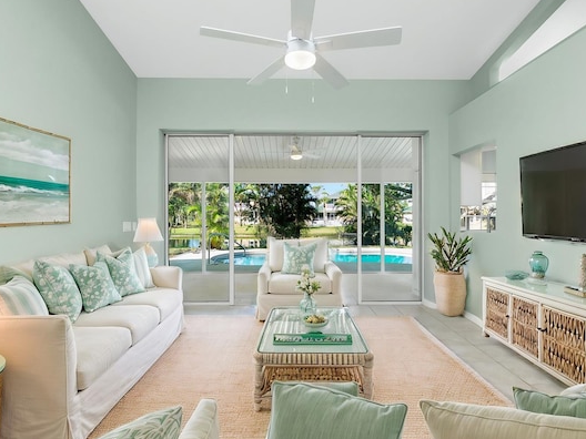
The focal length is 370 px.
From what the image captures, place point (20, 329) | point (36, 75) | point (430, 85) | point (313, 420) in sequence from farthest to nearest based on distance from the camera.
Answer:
point (430, 85) → point (36, 75) → point (20, 329) → point (313, 420)

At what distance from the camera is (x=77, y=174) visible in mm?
3853

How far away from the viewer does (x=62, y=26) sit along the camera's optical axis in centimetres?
358

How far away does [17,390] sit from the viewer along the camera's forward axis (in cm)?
205

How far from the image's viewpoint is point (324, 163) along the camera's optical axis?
5.73 meters

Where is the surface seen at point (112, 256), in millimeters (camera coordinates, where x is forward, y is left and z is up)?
(3795, 1817, -375)

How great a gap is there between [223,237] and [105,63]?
271cm

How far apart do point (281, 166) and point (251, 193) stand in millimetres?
619

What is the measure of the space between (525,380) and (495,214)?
201 centimetres

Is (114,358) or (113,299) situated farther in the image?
(113,299)

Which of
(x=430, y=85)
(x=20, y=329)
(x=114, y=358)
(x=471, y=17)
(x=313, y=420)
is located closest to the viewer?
(x=313, y=420)

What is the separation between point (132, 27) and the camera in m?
4.32

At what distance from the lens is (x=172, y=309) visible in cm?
372

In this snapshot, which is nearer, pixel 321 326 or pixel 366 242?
pixel 321 326

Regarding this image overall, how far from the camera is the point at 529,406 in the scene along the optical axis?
974mm

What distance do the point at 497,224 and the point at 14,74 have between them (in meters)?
4.85

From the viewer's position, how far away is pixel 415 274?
19.1ft

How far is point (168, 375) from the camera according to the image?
3.05 metres

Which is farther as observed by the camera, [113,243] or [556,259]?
[113,243]

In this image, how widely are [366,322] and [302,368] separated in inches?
73.7

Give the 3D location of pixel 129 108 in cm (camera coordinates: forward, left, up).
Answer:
(510, 222, 151)

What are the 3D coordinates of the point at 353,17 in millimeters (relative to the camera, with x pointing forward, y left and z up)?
(4058, -657, 2196)

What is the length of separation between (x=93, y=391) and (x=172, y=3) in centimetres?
367
